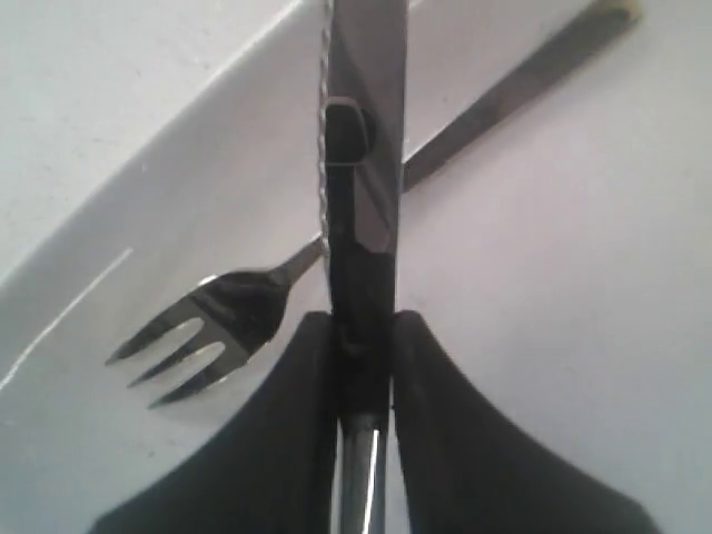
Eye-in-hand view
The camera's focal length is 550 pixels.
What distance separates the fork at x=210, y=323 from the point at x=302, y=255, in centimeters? roughly 3.3 centimeters
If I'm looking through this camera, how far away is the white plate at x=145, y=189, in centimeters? 16.5 centimeters, roughly.
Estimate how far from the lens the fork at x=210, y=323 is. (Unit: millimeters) Its depth is about 162 millimeters.
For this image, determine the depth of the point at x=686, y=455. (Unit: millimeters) Depth: 151 millimeters.
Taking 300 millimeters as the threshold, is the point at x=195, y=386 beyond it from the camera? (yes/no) No.
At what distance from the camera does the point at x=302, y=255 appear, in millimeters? I'd estimate 161 millimeters.
